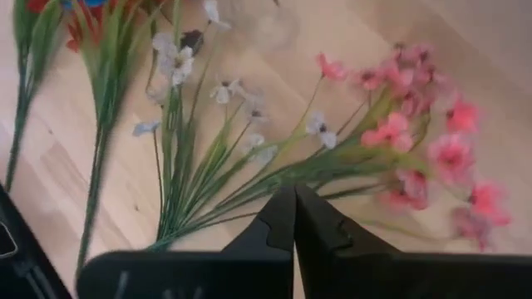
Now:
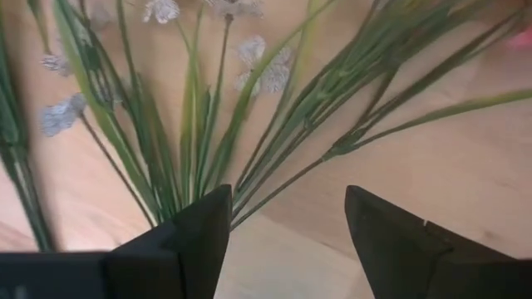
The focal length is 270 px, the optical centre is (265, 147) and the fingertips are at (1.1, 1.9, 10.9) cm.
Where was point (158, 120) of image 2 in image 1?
[191, 150]
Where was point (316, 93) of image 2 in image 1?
[278, 177]
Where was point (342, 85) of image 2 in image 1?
[290, 180]
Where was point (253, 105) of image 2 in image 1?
[246, 165]
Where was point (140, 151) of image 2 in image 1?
[174, 161]
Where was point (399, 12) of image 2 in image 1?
[333, 157]
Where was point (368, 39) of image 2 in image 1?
[313, 164]
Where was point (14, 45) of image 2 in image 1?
[133, 72]
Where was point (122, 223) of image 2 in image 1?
[141, 194]
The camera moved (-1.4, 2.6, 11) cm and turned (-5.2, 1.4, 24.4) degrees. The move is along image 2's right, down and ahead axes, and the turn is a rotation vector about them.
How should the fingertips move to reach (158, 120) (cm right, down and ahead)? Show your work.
Match in image 1: (191, 150)
Lens distortion: small
Without the rotation = (191, 150) rotated by (5.2, -1.4, -24.4) degrees = (187, 158)
Shift in y = 158 − 120 = 38 px
Pixels from centre = 158 − 147 = 11 px
Depth = (focal length × move down − pixels from centre × move ahead) ÷ shift = (270 × 2.6 − 11 × 11) ÷ 38 = (702 − 121) ÷ 38 = 581 ÷ 38 = 15.3 cm
Right of the camera = (x − centre x) × depth ÷ focal length = (158 − 265) × 15.3 ÷ 270 = -6.1 cm
Down from the camera = (y − centre y) × depth ÷ focal length = (120 − 147) × 15.3 ÷ 270 = -1.5 cm
Offset = (right, down, depth) − fingertips = (-6.1, -1.5, 15.3) − (1.1, 1.9, 10.9) = (-7.2, -3.4, 4.4) cm
If I closed now, would that point be between the fingertips? no
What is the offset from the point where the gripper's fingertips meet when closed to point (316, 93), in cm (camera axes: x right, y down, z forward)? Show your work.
Match in image 1: (278, 177)
Lens distortion: small
Without the rotation = (278, 177) rotated by (5.2, -1.4, -24.4) degrees = (278, 146)
Shift in y = 146 − 93 = 53 px
Pixels from centre = 146 − 147 = -1 px
Depth = (focal length × move down − pixels from centre × move ahead) ÷ shift = (270 × 2.6 − (-1) × 11) ÷ 53 = (702 − (-11)) ÷ 53 = 713 ÷ 53 = 13.5 cm
Right of the camera = (x − centre x) × depth ÷ focal length = (316 − 265) × 13.5 ÷ 270 = 2.5 cm
Down from the camera = (y − centre y) × depth ÷ focal length = (93 − 147) × 13.5 ÷ 270 = -2.7 cm
Offset = (right, down, depth) − fingertips = (2.5, -2.7, 13.5) − (1.1, 1.9, 10.9) = (1.4, -4.6, 2.6) cm
If I closed now, would that point be between the fingertips? no
